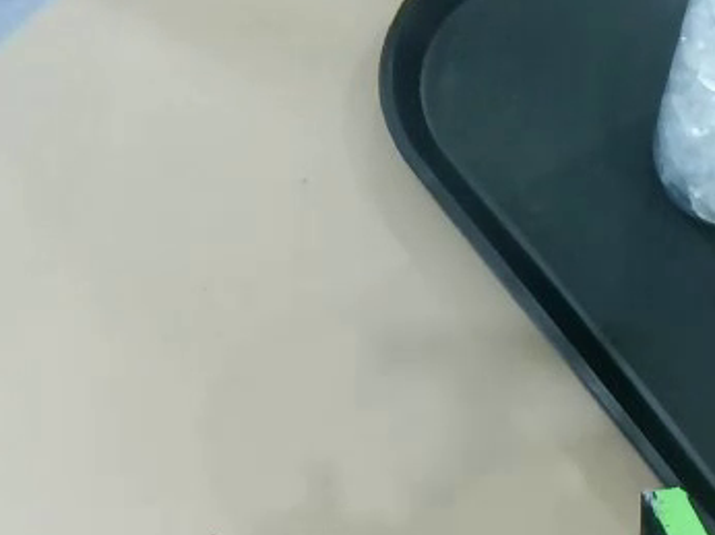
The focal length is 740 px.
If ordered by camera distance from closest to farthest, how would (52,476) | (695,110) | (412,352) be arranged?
(695,110)
(412,352)
(52,476)

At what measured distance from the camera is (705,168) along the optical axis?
0.675 ft

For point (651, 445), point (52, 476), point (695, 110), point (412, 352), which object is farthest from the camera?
point (52, 476)

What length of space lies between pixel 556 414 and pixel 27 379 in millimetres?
220

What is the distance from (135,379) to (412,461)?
0.380 feet

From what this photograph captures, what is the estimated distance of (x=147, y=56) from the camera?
31.0cm

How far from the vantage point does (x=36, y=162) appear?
1.029 feet

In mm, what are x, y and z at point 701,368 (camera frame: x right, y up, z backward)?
(122, -35, -244)

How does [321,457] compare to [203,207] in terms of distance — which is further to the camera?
[203,207]

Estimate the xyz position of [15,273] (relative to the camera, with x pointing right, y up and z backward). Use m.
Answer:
(-0.152, -0.001, -0.308)

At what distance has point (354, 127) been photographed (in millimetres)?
287

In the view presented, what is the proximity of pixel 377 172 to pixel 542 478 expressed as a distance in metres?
0.13

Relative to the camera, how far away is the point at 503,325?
0.26 meters

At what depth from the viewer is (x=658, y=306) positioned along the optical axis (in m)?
0.25

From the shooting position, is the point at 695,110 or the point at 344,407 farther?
the point at 344,407

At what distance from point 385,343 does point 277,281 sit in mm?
48

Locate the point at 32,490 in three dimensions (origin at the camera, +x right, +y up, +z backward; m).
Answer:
(-0.144, -0.094, -0.295)

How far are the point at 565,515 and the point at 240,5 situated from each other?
24.4 centimetres

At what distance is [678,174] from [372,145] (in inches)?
4.52

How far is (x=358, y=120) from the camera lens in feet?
0.94

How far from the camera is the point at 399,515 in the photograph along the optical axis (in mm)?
260

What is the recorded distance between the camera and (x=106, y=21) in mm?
318

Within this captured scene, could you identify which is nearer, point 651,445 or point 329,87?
point 651,445
